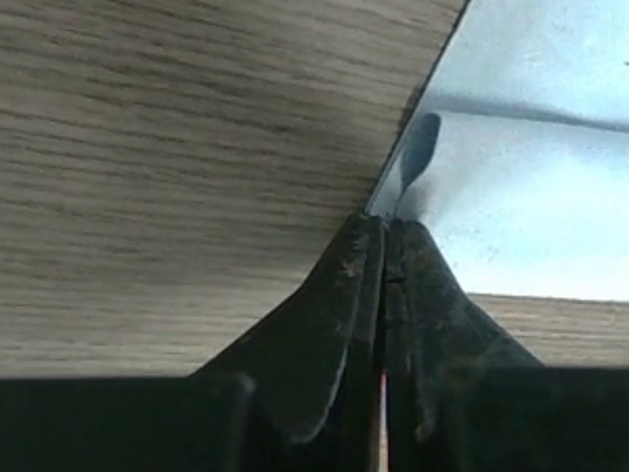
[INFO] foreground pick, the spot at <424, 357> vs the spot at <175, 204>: spot at <424, 357>
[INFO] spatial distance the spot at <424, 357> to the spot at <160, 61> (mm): 53
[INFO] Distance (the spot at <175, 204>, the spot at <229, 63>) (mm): 24
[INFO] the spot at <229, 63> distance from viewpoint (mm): 120
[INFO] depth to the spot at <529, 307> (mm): 185
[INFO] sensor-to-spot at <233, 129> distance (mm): 128
